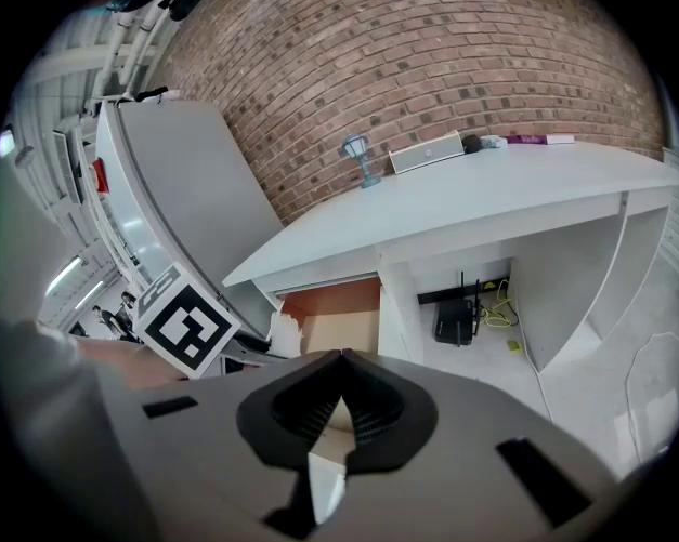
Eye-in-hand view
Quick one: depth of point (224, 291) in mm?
About 484 millimetres
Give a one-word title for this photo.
Workspace
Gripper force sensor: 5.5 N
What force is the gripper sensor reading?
5.5 N
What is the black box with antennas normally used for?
It is normally used to connect devices to a network or the internet.
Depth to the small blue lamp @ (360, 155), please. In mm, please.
About 465 millimetres
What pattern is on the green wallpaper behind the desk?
It's a brick wall, not green wallpaper.
